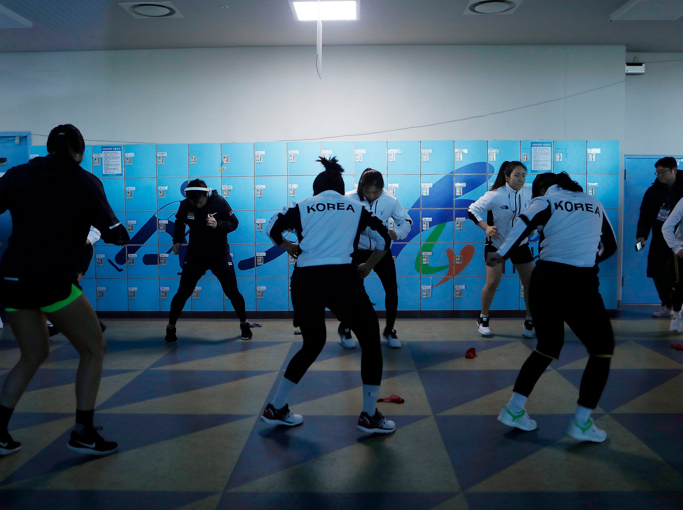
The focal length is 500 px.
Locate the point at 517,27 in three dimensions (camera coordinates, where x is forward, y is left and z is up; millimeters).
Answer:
(5285, -1855, 2397)

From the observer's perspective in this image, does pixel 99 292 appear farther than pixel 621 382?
Yes

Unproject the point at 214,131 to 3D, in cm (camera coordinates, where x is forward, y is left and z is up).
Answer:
(591, 150, 146)

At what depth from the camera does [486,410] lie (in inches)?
116

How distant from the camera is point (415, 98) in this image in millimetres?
5863

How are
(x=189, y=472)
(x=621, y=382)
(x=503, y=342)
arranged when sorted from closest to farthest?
1. (x=189, y=472)
2. (x=621, y=382)
3. (x=503, y=342)

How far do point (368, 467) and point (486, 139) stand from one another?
455cm

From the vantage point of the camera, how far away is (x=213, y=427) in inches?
108

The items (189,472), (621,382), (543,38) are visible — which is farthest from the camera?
(543,38)

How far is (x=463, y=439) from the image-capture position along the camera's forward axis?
101 inches

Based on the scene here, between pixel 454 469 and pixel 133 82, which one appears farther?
pixel 133 82

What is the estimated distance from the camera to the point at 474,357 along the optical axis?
13.4 feet

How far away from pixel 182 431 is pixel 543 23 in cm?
510

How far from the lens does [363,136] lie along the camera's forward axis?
588 cm

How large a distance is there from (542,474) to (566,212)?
1274mm

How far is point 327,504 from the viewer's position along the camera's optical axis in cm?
198

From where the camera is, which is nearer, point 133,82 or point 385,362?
point 385,362

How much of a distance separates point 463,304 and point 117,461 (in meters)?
4.35

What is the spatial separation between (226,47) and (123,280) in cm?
301

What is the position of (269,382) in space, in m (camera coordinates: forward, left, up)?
(3.52, 0.50, -0.89)

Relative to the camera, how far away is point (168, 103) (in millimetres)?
5922

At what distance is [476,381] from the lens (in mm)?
3494

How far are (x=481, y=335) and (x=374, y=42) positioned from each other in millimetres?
3486
